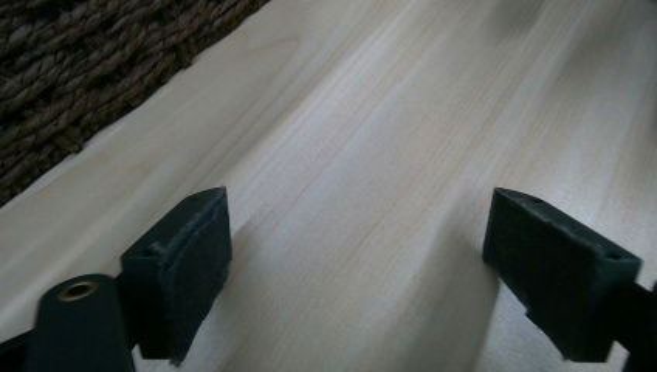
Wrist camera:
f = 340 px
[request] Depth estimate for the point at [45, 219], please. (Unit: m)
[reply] Close to 0.108m.
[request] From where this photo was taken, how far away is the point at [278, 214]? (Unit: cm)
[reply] It's about 11.0cm away.
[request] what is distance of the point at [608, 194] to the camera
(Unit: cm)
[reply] I'd estimate 11.4cm.
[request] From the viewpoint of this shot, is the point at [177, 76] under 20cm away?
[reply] yes
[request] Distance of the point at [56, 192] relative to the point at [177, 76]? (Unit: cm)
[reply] Roughly 6.0cm.
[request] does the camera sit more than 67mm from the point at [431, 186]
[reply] yes
